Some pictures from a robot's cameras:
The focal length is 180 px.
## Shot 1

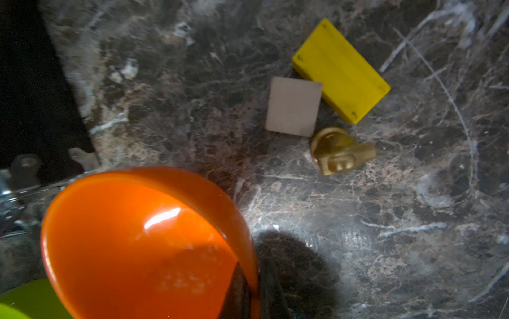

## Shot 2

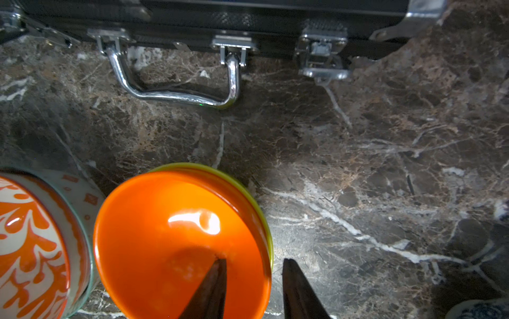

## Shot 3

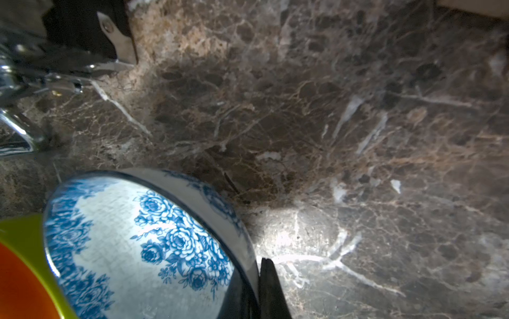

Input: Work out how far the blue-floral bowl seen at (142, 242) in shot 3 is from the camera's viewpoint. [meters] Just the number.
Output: 0.123
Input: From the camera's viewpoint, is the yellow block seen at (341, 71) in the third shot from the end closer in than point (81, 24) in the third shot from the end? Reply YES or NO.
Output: YES
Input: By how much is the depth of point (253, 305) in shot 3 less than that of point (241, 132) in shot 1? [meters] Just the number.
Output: 0.081
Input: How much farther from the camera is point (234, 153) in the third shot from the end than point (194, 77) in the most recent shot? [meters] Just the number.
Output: 0.038
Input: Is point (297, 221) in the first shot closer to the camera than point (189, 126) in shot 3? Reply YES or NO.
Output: NO
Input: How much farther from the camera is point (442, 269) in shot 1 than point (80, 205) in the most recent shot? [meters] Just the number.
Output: 0.054
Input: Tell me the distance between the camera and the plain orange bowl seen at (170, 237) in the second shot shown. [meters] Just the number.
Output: 0.131
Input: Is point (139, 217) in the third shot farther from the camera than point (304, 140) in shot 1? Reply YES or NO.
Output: NO
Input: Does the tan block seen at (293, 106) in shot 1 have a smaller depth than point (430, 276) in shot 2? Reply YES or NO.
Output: YES
